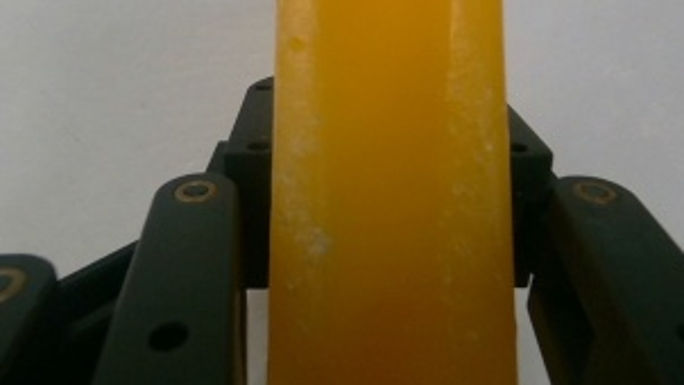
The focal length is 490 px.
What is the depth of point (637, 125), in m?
0.149
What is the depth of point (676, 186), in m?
0.147
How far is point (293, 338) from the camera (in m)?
0.070
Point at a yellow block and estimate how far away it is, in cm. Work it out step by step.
Location: (392, 320)
Endpoints: (277, 126), (506, 126)
Size in pixels = 506 − 277 = 229 px
Real size ≈ 3.5 cm
Distance = focal length × real size / size in pixels = 490 × 3.5 / 229 = 7.5 cm
